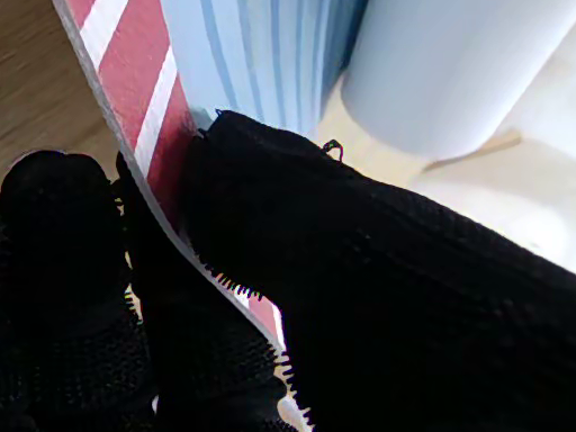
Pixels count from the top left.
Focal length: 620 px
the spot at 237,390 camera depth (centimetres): 10.2
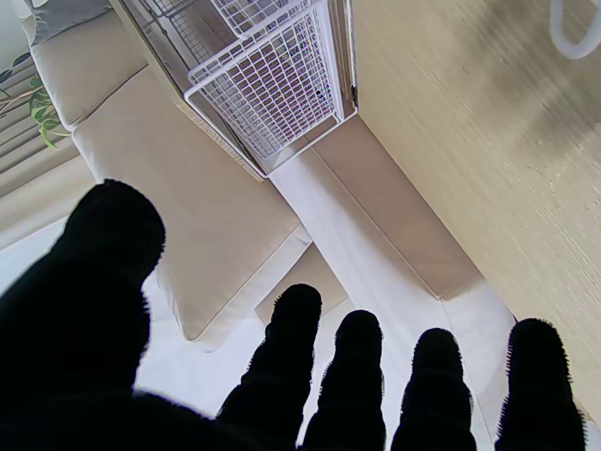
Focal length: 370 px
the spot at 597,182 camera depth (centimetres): 17.7
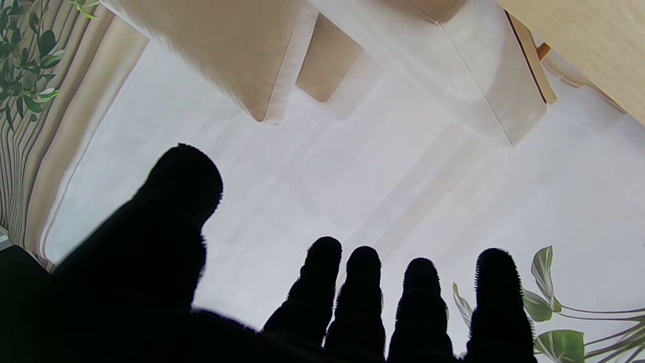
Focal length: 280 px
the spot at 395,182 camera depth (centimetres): 52.1
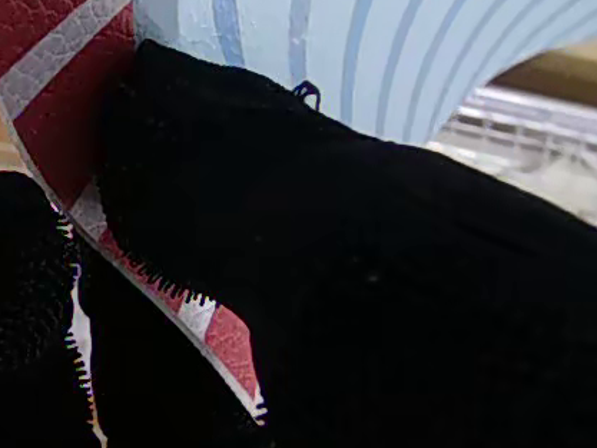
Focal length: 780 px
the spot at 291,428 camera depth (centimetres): 7.6
